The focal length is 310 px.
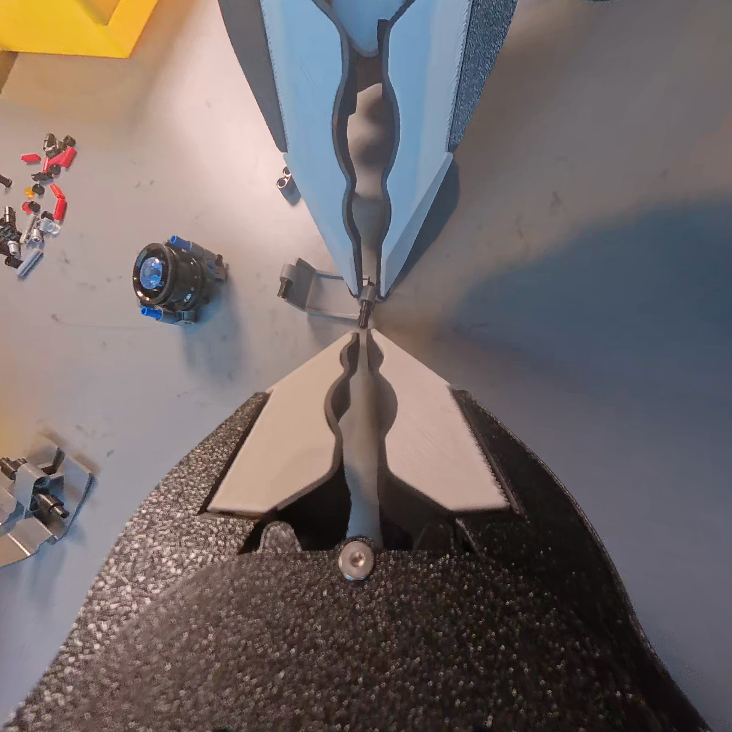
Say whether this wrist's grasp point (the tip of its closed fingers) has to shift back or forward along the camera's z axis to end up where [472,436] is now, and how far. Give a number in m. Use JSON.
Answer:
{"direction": "back", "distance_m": 0.071}

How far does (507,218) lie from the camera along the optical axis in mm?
150

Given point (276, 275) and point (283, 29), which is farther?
point (276, 275)

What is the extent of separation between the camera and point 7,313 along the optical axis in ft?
0.74

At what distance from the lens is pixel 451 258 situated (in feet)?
0.50

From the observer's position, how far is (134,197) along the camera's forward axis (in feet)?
0.71

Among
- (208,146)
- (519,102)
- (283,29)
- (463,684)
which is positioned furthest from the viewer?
(208,146)

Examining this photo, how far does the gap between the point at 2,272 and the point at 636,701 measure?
15.30 inches

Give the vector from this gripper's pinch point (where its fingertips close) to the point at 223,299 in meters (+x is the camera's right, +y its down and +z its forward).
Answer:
(-0.084, -0.025, 0.029)

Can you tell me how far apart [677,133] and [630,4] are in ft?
0.26

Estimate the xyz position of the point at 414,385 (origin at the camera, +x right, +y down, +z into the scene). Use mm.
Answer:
(16, 6, 100)

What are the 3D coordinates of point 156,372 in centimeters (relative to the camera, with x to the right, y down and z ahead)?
(-12.6, 0.4, 18.4)

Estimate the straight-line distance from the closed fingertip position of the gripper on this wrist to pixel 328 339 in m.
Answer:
0.02

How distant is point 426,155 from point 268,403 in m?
0.11

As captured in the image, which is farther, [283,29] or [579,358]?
[579,358]

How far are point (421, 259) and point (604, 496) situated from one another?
0.13m

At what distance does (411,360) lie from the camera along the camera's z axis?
0.11m

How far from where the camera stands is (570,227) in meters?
0.14

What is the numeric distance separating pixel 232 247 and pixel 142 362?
8.9cm

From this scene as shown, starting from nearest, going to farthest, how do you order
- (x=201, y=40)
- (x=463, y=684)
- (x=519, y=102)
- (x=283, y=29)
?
1. (x=463, y=684)
2. (x=283, y=29)
3. (x=519, y=102)
4. (x=201, y=40)

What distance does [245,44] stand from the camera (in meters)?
0.10

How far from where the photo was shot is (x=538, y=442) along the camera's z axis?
129 millimetres

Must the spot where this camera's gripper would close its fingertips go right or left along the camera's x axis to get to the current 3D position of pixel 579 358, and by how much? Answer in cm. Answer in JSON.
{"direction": "right", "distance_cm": 9.1}

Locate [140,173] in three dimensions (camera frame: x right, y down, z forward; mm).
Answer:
(-162, -138, 221)

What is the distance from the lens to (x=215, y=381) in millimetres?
173

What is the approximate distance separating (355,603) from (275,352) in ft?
0.45

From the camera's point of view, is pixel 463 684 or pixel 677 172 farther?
pixel 677 172
